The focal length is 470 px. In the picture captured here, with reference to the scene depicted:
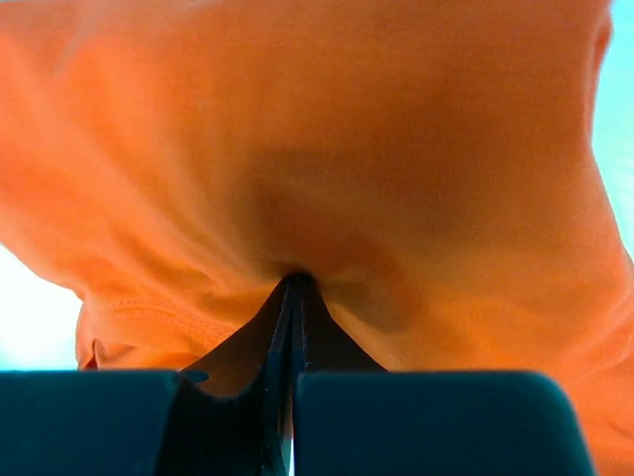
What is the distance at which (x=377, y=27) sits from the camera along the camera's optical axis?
97 mm

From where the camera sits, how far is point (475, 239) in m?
0.112

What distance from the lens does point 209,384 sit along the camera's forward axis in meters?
0.069

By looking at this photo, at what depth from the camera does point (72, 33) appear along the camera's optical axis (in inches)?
4.94

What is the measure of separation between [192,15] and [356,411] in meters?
0.107

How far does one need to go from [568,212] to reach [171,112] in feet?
0.330

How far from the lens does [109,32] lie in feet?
0.390

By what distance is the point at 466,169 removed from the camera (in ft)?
0.347

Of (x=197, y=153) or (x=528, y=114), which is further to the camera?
(x=197, y=153)

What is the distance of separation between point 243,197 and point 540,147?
74 mm

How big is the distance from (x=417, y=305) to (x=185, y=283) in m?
0.081

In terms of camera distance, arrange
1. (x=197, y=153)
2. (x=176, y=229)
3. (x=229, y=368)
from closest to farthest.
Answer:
(x=229, y=368) < (x=197, y=153) < (x=176, y=229)

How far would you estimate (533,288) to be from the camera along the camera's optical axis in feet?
0.377

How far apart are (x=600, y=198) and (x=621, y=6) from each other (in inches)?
1.59

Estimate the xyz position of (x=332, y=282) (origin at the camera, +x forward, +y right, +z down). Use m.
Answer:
(0.137, 0.005, 0.013)

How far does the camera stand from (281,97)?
110mm

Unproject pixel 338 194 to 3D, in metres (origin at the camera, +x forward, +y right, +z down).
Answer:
(0.118, 0.005, -0.011)

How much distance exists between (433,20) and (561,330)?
0.084 m

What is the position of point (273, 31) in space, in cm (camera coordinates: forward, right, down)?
(10.4, -1.0, -4.7)

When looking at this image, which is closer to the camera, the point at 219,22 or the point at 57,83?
the point at 219,22

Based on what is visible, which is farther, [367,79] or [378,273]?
[378,273]

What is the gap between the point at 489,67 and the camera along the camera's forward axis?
0.095 meters

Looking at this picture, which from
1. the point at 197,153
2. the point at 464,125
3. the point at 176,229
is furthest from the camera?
the point at 176,229
